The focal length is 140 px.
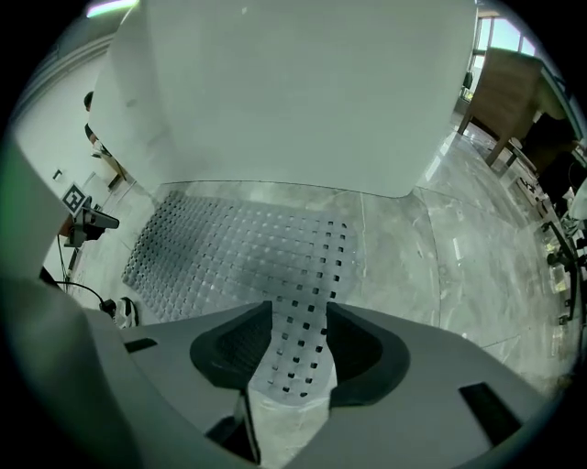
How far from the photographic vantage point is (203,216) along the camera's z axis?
338 millimetres

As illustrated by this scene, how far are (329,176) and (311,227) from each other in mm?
129

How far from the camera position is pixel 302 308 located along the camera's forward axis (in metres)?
0.207

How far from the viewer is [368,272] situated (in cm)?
22.3

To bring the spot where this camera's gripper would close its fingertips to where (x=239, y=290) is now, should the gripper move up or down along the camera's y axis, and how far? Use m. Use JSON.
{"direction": "down", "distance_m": 0.048}

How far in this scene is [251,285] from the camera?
0.768ft

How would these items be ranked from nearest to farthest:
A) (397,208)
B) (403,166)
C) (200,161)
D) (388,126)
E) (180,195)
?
(388,126) → (403,166) → (397,208) → (200,161) → (180,195)

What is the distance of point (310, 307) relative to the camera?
20.9cm

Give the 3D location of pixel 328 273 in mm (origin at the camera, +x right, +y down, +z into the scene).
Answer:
(53, 64, 230)

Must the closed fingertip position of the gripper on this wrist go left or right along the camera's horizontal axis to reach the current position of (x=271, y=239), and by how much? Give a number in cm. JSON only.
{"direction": "left", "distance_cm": 4.7}

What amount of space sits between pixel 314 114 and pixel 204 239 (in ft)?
1.156

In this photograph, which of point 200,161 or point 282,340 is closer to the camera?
point 282,340

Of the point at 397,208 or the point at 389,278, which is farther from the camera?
the point at 397,208

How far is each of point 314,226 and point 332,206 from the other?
0.068 meters

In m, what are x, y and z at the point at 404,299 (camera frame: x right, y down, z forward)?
(0.182, 0.109, 0.191)

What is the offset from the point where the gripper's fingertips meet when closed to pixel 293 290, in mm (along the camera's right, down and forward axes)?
(-2, 39, 116)

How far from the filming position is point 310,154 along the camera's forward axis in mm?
260

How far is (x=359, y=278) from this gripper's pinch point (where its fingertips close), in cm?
16.0

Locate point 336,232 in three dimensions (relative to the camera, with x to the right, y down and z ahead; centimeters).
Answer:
(7.5, -0.8, 26.6)

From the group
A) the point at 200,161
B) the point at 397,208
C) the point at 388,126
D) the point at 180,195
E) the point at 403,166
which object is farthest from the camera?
the point at 180,195

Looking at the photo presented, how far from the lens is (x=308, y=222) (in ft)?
0.935

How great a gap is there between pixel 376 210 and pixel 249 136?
0.323 meters

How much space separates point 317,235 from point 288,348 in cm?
20.4

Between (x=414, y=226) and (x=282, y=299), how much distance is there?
0.311m

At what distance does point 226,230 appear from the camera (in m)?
0.302

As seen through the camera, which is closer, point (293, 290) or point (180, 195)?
point (293, 290)

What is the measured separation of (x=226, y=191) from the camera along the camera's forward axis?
0.376 metres
